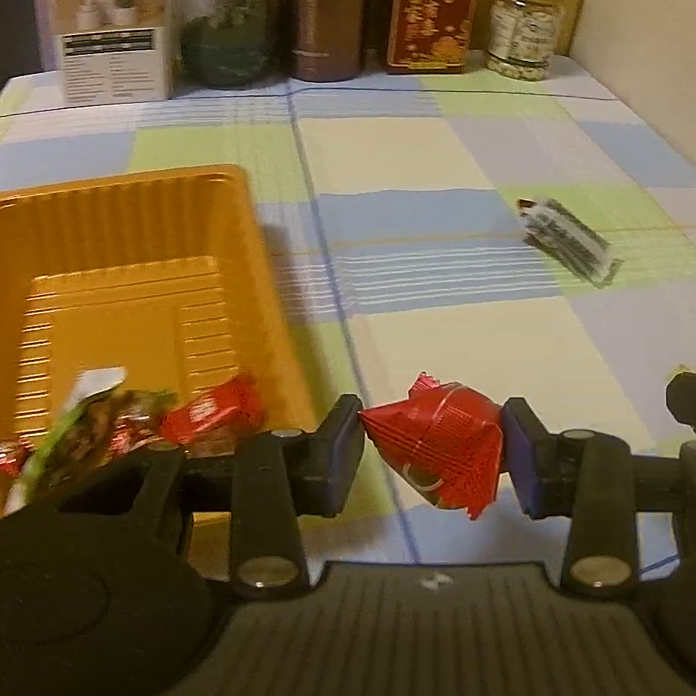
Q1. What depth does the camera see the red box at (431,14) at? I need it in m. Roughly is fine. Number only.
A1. 0.66

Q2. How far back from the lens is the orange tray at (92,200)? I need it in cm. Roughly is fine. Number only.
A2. 35

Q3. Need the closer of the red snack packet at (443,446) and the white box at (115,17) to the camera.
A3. red snack packet

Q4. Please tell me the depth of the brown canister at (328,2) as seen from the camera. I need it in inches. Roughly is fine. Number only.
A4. 24

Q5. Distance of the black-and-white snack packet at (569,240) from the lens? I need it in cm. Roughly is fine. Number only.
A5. 45

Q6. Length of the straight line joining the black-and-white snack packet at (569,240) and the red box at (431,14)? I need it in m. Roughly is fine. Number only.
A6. 0.38

